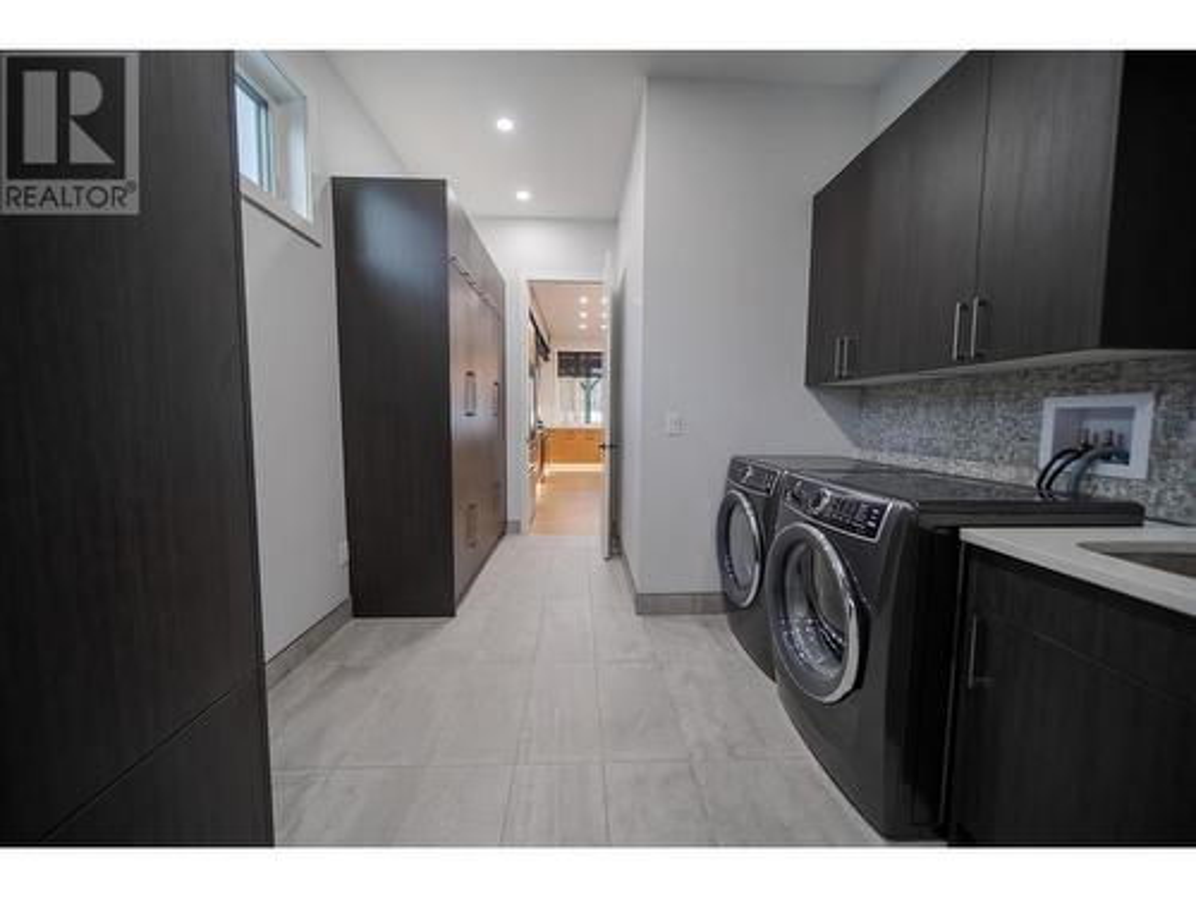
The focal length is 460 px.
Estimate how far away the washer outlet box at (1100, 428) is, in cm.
134.5
